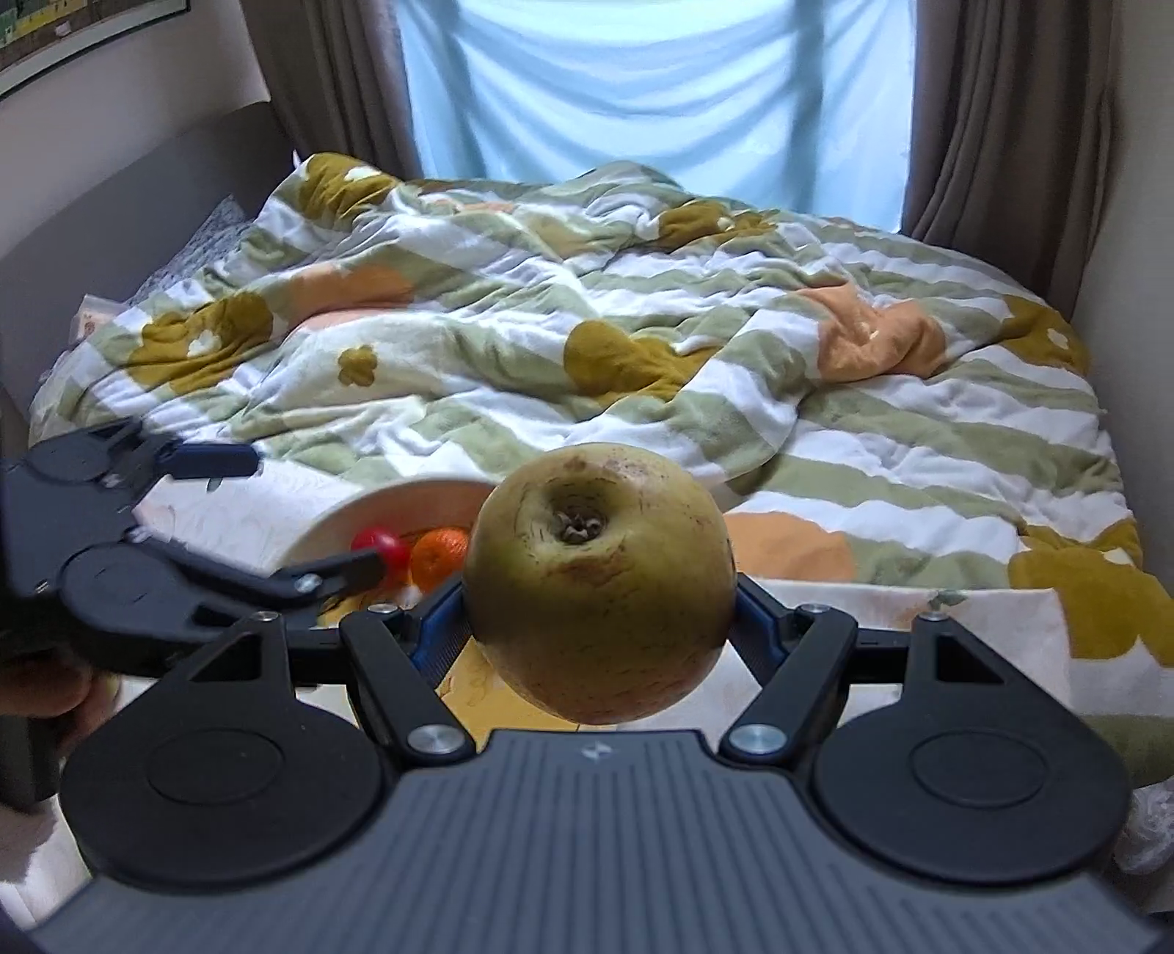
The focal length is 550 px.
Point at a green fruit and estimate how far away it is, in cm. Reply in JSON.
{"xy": [596, 564], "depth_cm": 9.8}
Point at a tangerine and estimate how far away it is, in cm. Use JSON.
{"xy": [438, 555], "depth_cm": 24.5}
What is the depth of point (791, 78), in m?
0.97
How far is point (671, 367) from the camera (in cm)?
62.4
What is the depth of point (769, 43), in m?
0.93
